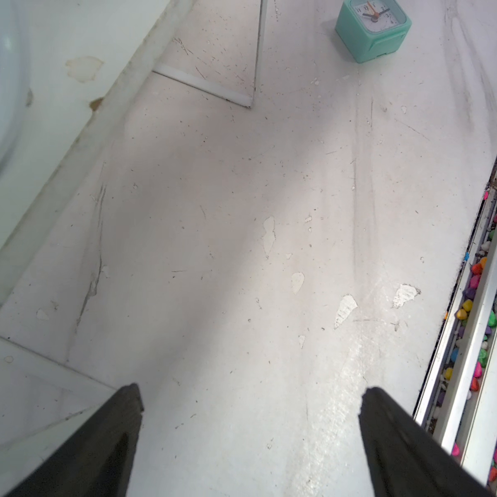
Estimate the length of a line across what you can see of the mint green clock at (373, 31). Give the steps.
Actual size ~ 7.9 cm
Opposite edges: (336, 31), (407, 31)
Size in the image = 407 - 336 = 71 px
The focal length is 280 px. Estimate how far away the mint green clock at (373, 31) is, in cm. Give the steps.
Depth = focal length * actual size / size in the image = 280 * 7.9 / 71 = 31.2 cm
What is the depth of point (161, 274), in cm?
23.9
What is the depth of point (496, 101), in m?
0.33
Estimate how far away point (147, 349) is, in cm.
22.1
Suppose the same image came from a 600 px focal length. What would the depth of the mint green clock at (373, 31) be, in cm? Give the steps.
Depth = focal length * actual size / size in the image = 600 * 7.9 / 71 = 66.8 cm
